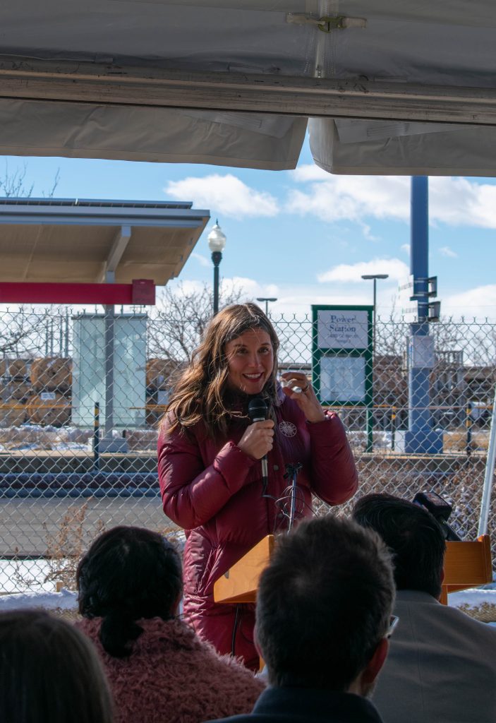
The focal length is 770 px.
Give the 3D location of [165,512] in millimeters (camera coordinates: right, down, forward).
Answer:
(-329, 603, 3088)

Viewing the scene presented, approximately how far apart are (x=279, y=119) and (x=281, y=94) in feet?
0.71

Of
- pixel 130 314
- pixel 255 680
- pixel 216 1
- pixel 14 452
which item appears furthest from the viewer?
pixel 14 452

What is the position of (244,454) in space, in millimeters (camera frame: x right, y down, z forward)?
(-13, 346, 2889)

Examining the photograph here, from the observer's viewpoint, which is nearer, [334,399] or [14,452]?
[334,399]

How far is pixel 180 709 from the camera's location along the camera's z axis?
1717 millimetres

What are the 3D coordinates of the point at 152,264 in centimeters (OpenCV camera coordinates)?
(-170, -172, 1374)

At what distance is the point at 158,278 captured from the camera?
1476cm

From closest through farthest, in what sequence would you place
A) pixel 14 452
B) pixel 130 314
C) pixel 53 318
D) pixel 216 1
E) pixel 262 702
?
pixel 262 702, pixel 216 1, pixel 53 318, pixel 130 314, pixel 14 452

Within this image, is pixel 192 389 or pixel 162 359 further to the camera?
pixel 162 359

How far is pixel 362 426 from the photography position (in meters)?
7.51

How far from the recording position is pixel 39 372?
43.0 feet

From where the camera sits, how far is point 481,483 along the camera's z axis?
7.04 meters

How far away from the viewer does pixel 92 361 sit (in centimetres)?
1018

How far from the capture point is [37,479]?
11.9m

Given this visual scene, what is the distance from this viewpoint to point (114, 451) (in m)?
12.0

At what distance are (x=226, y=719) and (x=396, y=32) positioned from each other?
86.3 inches

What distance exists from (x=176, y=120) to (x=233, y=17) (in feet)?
1.53

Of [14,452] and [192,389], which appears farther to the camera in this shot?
[14,452]

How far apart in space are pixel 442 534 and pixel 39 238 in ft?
35.3

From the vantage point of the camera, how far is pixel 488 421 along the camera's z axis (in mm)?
9859

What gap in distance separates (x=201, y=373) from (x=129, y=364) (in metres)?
5.82

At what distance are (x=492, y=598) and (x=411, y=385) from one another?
9.36ft
